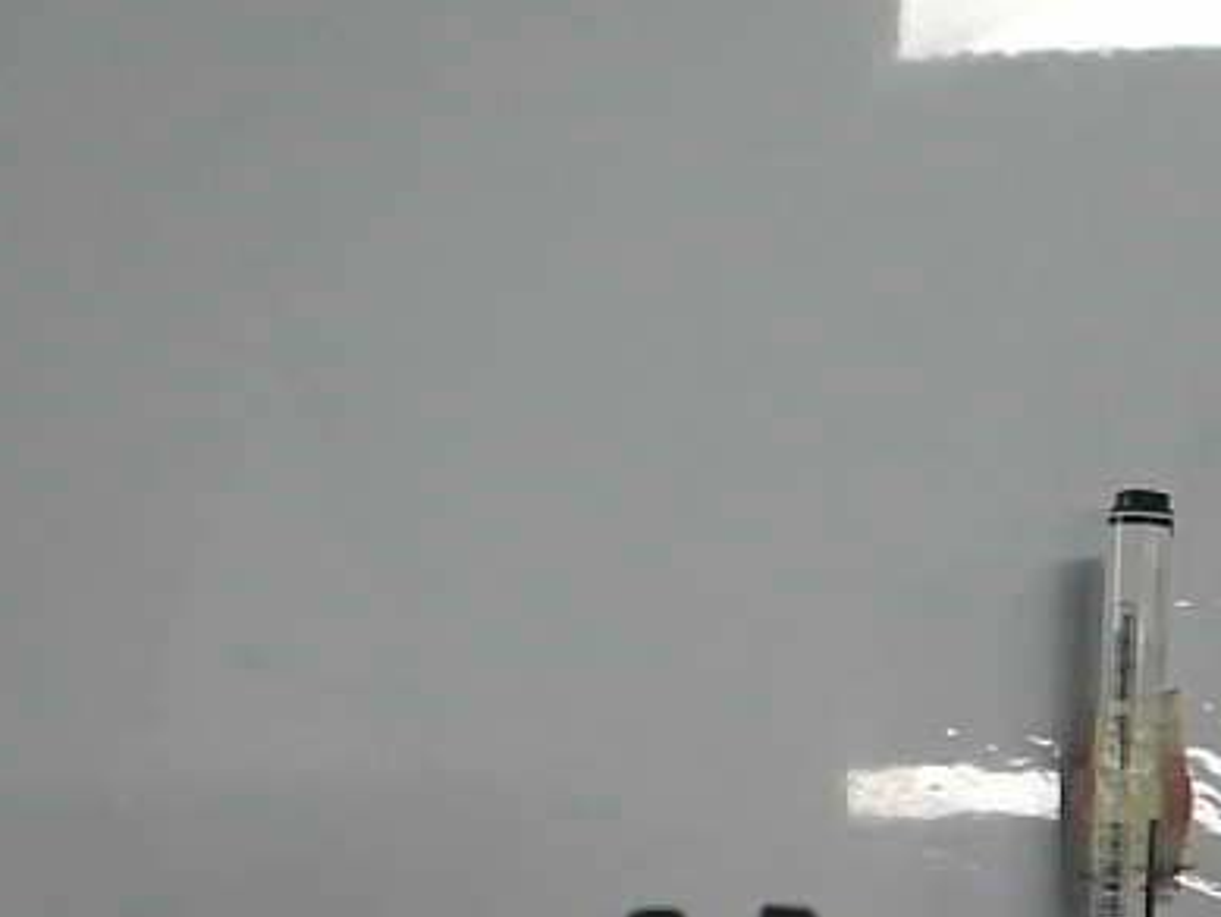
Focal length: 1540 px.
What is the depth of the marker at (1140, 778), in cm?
39.3
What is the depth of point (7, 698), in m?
0.397
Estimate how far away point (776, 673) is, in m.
0.397
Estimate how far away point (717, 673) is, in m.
0.397
